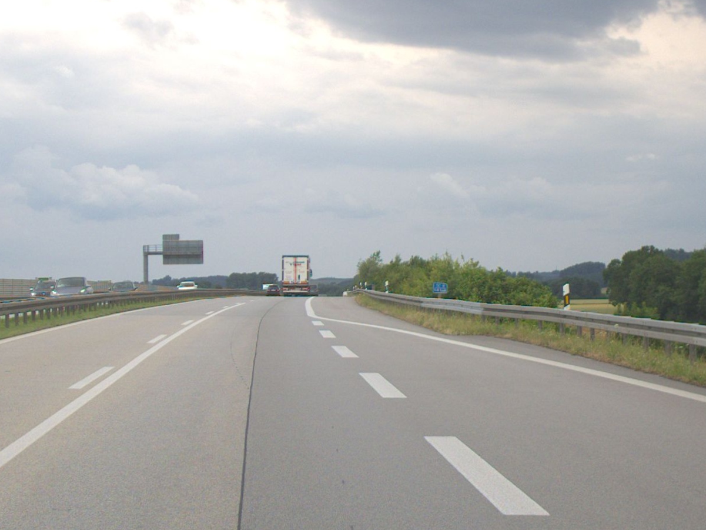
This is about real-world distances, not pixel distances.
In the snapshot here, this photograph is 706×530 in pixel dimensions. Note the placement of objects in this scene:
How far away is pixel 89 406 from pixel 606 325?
19.3 metres

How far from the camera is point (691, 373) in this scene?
2934cm

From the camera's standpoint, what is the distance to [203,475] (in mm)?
14892

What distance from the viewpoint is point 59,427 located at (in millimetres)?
19078

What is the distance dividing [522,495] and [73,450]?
179 inches

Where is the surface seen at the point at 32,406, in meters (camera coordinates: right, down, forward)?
(-3.50, 1.54, 21.89)

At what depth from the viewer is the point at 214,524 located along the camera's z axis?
12.1 m

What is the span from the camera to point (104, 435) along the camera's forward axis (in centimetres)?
1838

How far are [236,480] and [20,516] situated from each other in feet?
8.30

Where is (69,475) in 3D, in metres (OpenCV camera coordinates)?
(-2.09, 1.54, 14.78)

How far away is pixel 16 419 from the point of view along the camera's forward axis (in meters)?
19.8

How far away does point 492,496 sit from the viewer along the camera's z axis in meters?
13.7

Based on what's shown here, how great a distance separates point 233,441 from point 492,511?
540 cm

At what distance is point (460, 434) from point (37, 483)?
5669 millimetres

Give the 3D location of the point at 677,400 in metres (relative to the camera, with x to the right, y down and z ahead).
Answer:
(3.87, 1.61, 24.22)

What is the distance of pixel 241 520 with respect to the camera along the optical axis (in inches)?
483

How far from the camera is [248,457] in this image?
1645cm
